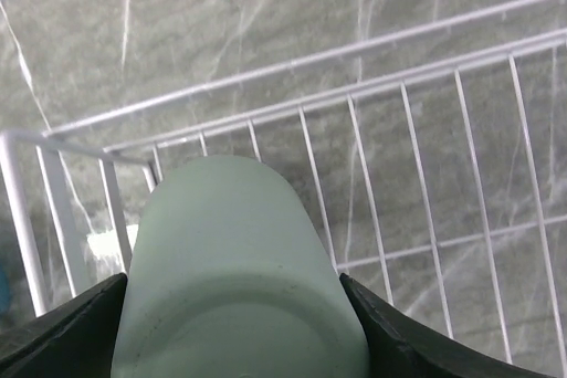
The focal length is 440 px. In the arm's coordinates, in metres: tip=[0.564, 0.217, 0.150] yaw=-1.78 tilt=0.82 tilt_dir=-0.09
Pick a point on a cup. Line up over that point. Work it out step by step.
Cup: at (239, 325)
Spot straight below the gripper: (231, 288)
Error right in the picture ≈ 0.010 m
Error up in the picture ≈ 0.001 m
Picture right, in the arm's axes = (cos(yaw), sin(yaw)) = (cos(-1.78), sin(-1.78)) = (-0.208, -0.978)
Picture up, in the arm's axes = (-sin(yaw), cos(yaw)) = (0.978, -0.208)
Move = error right × picture right + error up × picture up = 0.010 × (-0.208, -0.978) + 0.001 × (0.978, -0.208) = (-0.001, -0.010) m
Target = tip + move = (0.564, 0.217) + (-0.001, -0.010) = (0.563, 0.207) m
Length of the move = √((-0.001)² + (-0.010)²) = 0.010 m
Lined up to begin with (within 0.02 m)? 0.010 < 0.02, so yes
